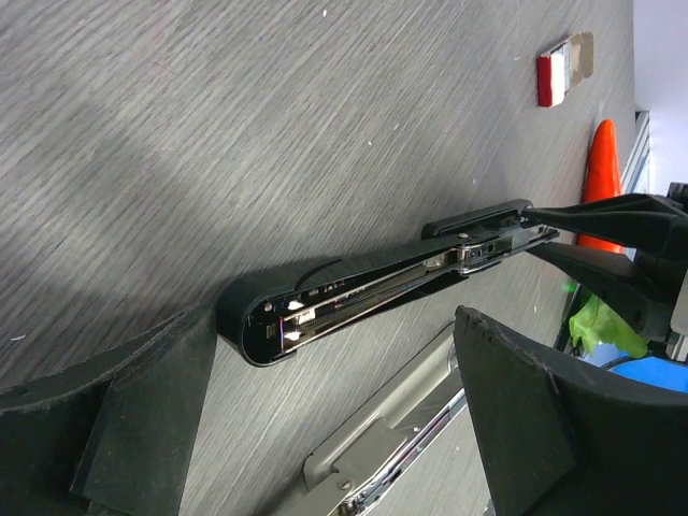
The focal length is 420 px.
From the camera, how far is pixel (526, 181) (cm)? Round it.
34
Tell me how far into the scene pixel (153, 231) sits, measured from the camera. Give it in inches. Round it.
5
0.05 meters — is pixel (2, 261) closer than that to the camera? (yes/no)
no
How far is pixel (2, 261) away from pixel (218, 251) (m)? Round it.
0.06
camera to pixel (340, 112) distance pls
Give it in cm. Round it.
18
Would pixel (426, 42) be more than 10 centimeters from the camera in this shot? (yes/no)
yes
